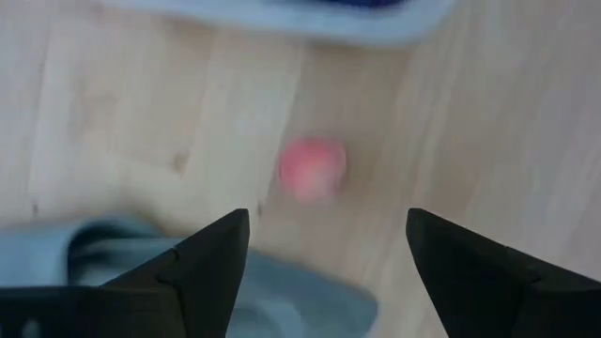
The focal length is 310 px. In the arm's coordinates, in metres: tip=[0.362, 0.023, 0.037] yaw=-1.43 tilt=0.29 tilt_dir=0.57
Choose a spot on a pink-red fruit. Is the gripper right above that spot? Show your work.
Pink-red fruit: pixel (312, 169)
Where the gripper would land: (334, 202)
Gap right in the picture ≈ -0.010 m
Gap up in the picture ≈ 0.018 m
Picture right, in the arm's axes = (cos(yaw), sin(yaw)) = (cos(-1.43), sin(-1.43)) = (0.140, -0.990)
Picture up, in the arm's axes = (-sin(yaw), cos(yaw)) = (0.990, 0.140)
Move = gap right × picture right + gap up × picture up = -0.010 × (0.140, -0.990) + 0.018 × (0.990, 0.140) = (0.016, 0.012) m
New position = tip + move = (0.362, 0.023) + (0.016, 0.012) = (0.378, 0.035) m
Distance to move = √(0.016² + 0.012²) = 0.02000 m
Lined up (within 0.02 m)? 0.02000 ≥ 0.02, so no
